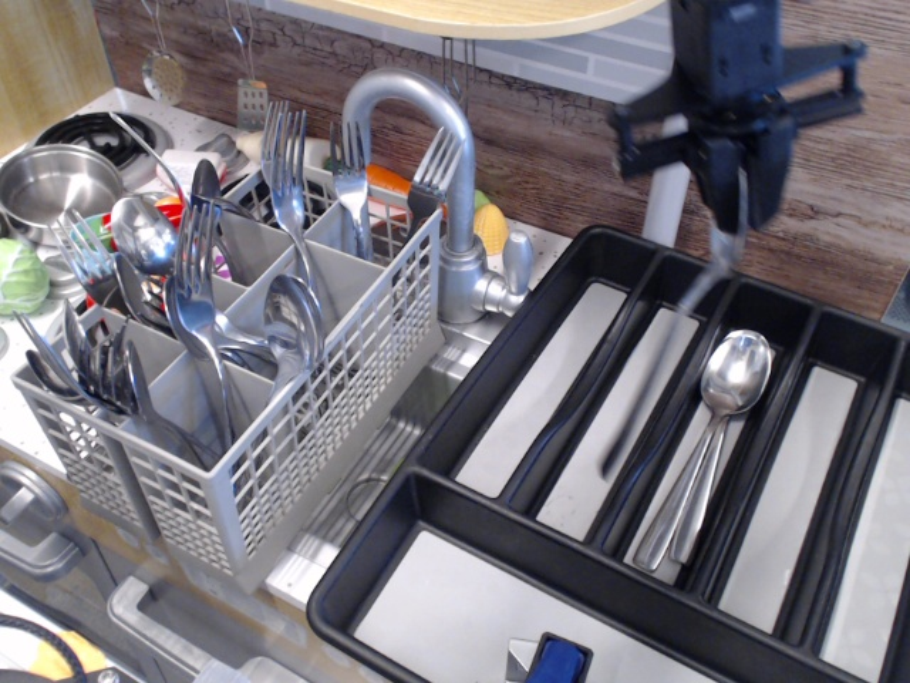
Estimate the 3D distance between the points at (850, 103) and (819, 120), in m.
0.01
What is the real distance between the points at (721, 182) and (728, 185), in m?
0.004
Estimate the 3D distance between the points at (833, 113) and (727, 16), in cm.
7.3
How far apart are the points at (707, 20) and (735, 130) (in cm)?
5.3
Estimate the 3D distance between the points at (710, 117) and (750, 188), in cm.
4.7
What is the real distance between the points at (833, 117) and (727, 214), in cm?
5.6
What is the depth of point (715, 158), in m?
0.35
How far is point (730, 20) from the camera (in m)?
0.31
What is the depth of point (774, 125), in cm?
34.4
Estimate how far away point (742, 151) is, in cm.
37.6
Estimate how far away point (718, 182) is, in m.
0.36
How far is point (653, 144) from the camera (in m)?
0.36
